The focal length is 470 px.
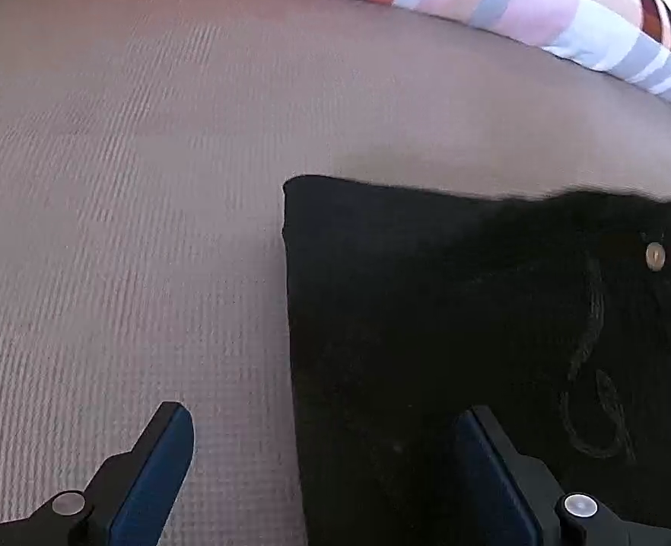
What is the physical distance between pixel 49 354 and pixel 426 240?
15.8cm

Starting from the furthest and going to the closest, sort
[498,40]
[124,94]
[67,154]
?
[498,40] > [124,94] > [67,154]

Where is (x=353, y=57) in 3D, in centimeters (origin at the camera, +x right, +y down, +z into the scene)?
(1.5, -16.6, 33.7)

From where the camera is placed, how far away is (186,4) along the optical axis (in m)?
0.340

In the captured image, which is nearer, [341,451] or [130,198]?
[341,451]

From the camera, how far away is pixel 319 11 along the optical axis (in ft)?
1.238

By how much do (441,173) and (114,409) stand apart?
22.0 cm

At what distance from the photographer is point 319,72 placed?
12.25 inches

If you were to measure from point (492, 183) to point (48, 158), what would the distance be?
26.2 centimetres

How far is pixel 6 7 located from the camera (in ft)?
0.976

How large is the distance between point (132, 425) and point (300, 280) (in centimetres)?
8.2

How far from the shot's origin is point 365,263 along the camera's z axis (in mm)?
181

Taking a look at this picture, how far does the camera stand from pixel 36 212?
0.191 metres

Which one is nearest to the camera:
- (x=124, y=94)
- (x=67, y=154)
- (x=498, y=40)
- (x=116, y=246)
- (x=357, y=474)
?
(x=357, y=474)

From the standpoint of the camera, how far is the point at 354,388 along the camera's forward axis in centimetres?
15.3

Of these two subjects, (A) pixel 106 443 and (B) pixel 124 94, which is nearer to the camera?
(A) pixel 106 443

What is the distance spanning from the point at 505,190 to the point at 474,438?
21.8 centimetres

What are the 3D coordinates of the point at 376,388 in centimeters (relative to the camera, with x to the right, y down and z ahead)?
(1.4, 3.9, 15.4)

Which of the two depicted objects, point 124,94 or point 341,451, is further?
point 124,94

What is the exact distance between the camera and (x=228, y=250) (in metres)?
0.205

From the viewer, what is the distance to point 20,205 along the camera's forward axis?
190mm

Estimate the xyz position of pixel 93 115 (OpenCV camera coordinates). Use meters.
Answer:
(-0.140, -0.092, 0.237)

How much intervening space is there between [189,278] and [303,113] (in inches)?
5.46
